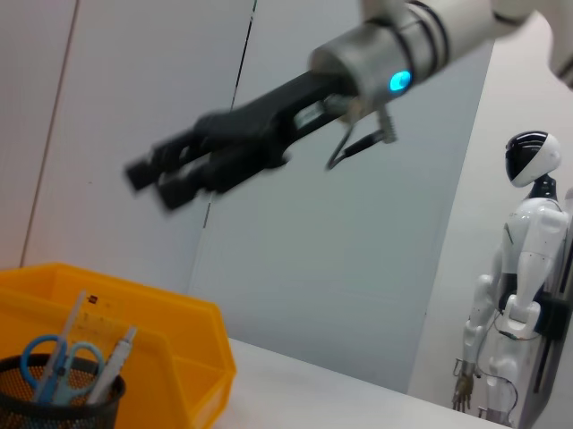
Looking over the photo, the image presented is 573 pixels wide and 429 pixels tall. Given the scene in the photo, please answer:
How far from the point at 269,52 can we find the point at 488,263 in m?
1.989

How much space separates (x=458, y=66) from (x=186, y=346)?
2.101ft

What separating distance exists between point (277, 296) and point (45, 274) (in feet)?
1.473

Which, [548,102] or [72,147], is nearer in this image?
[72,147]

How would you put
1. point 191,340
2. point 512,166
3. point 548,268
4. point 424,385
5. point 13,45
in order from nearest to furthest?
point 13,45
point 191,340
point 548,268
point 512,166
point 424,385

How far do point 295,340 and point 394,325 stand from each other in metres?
0.170

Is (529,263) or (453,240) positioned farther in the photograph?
(453,240)

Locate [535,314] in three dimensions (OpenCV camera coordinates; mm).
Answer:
(829, 317, 1790)

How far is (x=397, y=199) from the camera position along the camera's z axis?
0.913 meters

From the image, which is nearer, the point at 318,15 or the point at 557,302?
the point at 318,15

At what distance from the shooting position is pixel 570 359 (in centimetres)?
192.2

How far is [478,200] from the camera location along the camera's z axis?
8.698 feet

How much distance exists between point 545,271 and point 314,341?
3.798 feet

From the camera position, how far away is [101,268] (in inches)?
26.51

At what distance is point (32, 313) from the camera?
1.442 feet

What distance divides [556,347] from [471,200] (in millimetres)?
926

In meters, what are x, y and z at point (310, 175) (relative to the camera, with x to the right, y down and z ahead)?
(0.050, -0.070, 0.916)

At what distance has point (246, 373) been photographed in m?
0.734

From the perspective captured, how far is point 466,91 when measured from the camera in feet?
2.958

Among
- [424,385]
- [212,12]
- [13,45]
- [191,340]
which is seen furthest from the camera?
[424,385]

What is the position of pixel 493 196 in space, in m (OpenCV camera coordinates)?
(1.018, -0.099, 2.625)

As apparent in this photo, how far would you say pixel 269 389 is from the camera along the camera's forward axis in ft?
2.281

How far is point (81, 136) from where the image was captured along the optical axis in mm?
570
